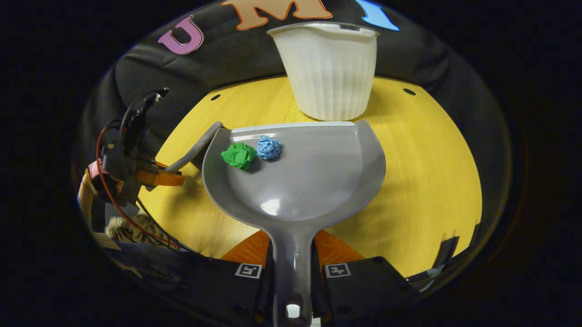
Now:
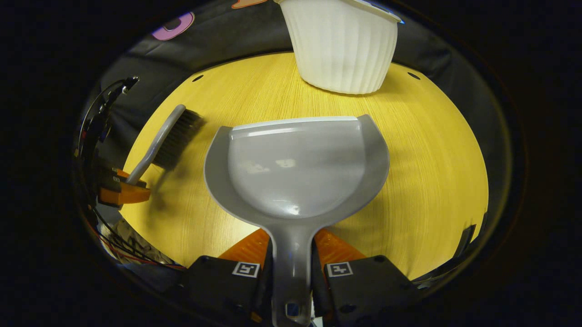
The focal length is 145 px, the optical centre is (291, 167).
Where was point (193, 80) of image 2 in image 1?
[211, 98]
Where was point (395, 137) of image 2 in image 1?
hidden
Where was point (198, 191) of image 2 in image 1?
hidden
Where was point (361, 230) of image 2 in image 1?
hidden
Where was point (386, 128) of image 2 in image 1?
hidden
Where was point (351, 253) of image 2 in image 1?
on the gripper
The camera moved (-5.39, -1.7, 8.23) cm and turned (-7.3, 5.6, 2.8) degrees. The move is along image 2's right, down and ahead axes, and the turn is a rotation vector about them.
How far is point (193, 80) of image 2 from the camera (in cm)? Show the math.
Same point in image 1: (211, 98)
Lens distortion: too large to triangulate
Estimated depth ≈ 36.5 cm
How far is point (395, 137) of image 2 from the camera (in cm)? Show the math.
Same point in image 1: hidden, so can't triangulate
Estimated depth ≈ 17.7 cm
